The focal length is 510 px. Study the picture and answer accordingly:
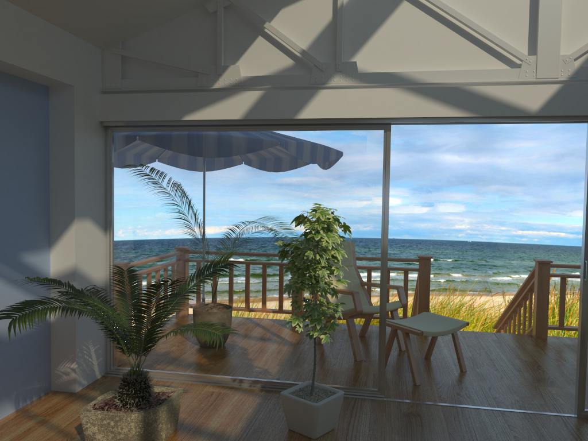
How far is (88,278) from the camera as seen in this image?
3.82m

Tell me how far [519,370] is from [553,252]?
19.0 ft

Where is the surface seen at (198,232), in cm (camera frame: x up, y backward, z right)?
(-9, -391, -73)

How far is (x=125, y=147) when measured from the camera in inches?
157

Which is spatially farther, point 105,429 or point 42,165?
point 42,165

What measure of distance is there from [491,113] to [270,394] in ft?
8.19

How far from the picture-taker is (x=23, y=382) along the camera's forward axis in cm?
344

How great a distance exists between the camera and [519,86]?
333 centimetres

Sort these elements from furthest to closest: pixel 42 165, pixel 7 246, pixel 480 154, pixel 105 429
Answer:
pixel 480 154 → pixel 42 165 → pixel 7 246 → pixel 105 429

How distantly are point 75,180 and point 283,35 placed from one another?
1809 millimetres

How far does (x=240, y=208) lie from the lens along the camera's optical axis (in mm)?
3843

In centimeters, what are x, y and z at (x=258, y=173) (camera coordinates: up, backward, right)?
(35, -381, -27)

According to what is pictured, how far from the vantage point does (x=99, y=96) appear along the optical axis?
388cm

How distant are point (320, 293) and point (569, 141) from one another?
7.93 m

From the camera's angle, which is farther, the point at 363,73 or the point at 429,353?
the point at 429,353

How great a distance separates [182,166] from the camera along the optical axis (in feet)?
12.8

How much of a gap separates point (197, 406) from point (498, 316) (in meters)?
7.76

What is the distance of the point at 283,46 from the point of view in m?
3.70

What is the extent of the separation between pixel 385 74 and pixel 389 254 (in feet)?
22.5

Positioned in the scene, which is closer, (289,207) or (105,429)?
(105,429)

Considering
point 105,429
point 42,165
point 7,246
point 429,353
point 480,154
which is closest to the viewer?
point 105,429

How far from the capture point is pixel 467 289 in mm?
9865

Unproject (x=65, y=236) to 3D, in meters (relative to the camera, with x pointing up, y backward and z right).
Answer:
(-0.11, -3.65, -1.64)
